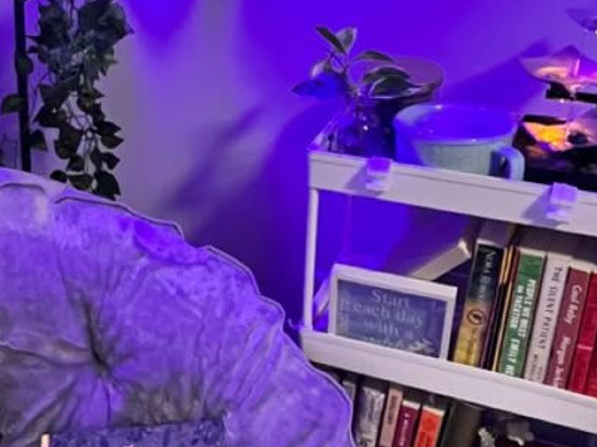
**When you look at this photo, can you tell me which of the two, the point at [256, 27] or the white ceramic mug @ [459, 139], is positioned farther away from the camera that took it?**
My answer is the point at [256, 27].

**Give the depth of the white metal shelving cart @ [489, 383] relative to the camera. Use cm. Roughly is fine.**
Around 117cm.

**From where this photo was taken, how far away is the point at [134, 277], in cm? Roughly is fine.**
I'd estimate 105cm.

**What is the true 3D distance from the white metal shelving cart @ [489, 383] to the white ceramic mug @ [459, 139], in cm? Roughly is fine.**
About 27cm apart.

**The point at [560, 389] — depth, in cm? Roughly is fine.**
The point at [560, 389] sits about 114cm away.

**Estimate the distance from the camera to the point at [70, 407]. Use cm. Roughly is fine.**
It's roughly 107cm from the lens.

